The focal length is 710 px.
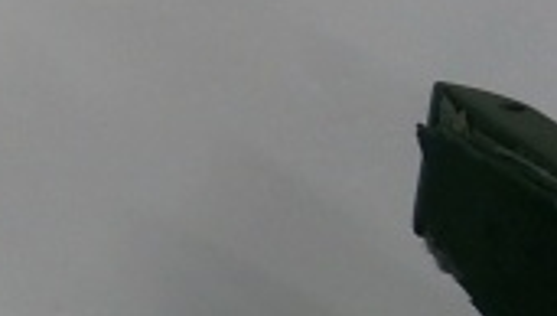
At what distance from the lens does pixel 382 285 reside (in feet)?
0.538

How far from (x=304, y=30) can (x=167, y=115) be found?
0.042 m

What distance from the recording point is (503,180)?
8.7 cm

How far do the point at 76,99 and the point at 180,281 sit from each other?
0.170ft

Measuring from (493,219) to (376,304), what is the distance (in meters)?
0.076

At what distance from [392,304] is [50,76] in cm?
9.6

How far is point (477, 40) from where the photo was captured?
0.188 m

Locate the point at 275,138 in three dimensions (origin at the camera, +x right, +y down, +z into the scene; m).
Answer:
(-0.001, -0.005, 0.173)

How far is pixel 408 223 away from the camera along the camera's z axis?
16.9 cm

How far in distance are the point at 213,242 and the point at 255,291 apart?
1.4 centimetres

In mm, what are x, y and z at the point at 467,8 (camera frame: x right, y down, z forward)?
(47, -38, 191)

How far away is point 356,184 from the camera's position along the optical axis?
17.1cm

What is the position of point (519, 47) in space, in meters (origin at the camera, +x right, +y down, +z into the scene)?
(0.058, -0.028, 0.189)

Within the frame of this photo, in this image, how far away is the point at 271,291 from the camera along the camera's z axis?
0.527ft

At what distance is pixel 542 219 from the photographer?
8.2 centimetres

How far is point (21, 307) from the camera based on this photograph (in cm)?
15.2

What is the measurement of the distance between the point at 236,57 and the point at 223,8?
0.015 meters

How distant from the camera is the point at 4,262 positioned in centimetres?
15.5
